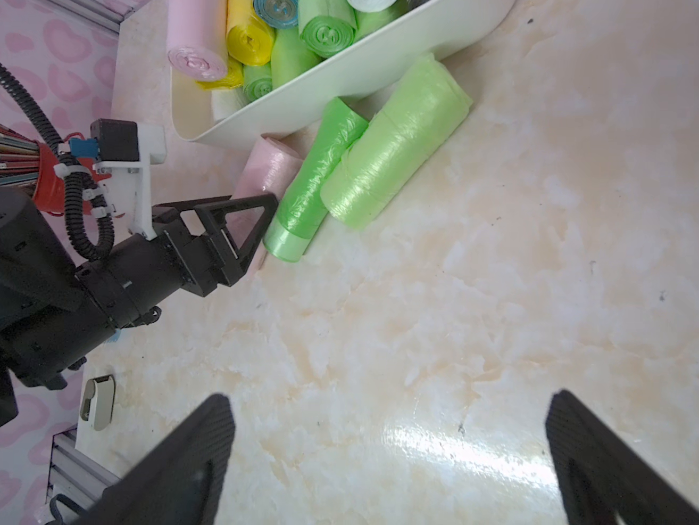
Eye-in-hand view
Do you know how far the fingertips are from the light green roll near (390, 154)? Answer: About 200 millimetres from the light green roll near (390, 154).
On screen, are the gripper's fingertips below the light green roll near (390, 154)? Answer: Yes.
